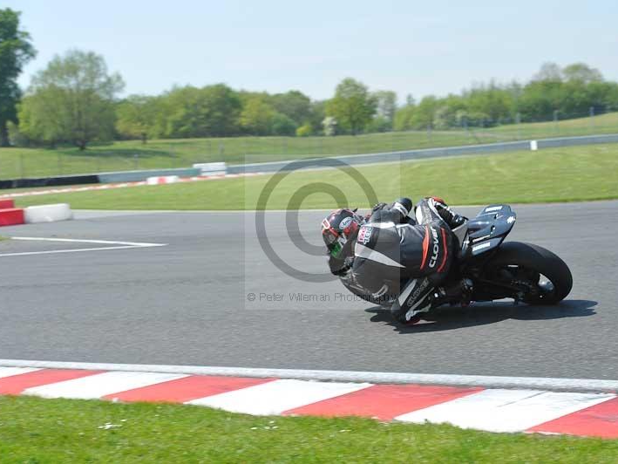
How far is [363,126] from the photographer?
6262 cm

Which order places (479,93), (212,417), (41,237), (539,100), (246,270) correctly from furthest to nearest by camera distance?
1. (479,93)
2. (539,100)
3. (41,237)
4. (246,270)
5. (212,417)

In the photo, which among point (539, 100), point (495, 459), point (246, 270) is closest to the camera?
point (495, 459)

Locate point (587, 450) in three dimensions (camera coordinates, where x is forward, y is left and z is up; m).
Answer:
(3.38, -1.25, -0.98)

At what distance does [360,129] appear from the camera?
196ft

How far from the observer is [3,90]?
7328cm

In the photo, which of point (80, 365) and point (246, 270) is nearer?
point (80, 365)

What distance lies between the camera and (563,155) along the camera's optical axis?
2812 centimetres

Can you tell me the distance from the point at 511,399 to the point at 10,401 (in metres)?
3.05

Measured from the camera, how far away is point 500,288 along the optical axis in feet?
20.6

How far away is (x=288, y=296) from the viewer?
25.8 ft

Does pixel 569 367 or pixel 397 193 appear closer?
pixel 569 367

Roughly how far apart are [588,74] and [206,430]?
76.3 metres

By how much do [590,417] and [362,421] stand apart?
3.88 ft

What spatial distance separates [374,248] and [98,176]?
33620 millimetres

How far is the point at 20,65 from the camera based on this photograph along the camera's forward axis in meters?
75.1

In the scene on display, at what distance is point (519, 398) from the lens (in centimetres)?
430

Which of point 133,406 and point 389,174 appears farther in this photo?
point 389,174

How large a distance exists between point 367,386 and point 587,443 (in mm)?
1577

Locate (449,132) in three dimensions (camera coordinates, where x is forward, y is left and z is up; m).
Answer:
(46.73, -8.65, 6.15)

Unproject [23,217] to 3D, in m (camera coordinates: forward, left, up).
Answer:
(18.96, 7.07, 0.36)

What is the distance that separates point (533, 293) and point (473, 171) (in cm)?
1952

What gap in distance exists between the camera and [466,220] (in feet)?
20.9
